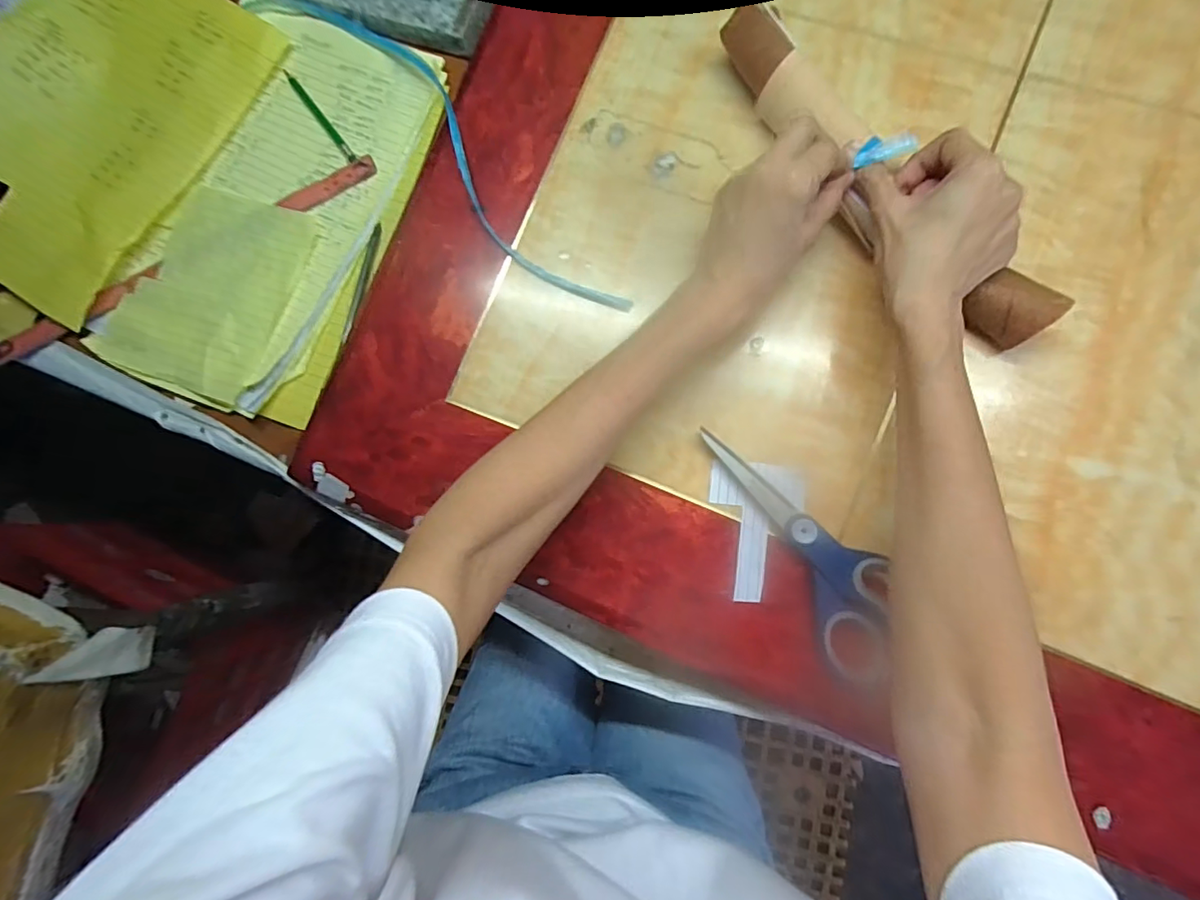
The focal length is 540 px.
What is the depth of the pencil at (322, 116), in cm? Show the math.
Opposite edges: (285, 75), (356, 161)
Actual span parallel to the image plane ≈ 10.4 cm
Span in pixels = √((356 − 285)² + (161 − 75)²) = 112 px
Depth = focal length × actual span / span in pixels = 540 × 10.4 / 112 = 50.1 cm
